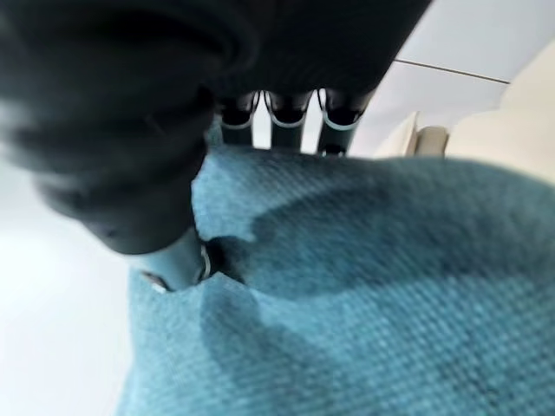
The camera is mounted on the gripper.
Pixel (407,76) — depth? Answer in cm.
64.4

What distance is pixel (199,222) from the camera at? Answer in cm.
10.6

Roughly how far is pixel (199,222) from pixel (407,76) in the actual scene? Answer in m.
0.731

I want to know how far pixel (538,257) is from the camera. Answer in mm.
70

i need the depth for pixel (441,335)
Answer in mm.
69

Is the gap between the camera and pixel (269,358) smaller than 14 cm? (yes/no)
Yes.

